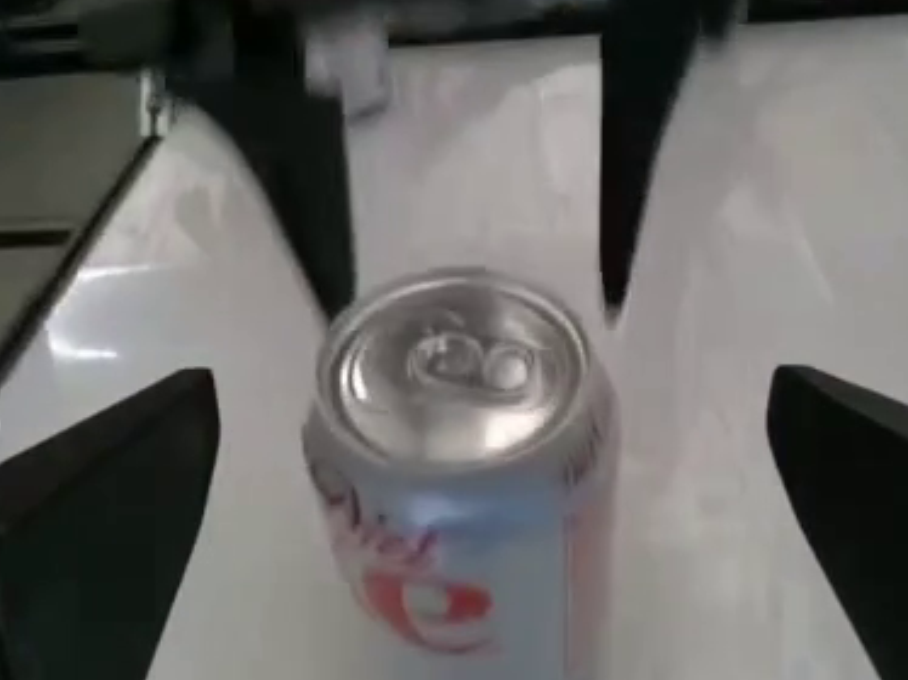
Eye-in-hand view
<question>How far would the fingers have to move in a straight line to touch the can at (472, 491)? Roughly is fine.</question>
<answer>1 in</answer>
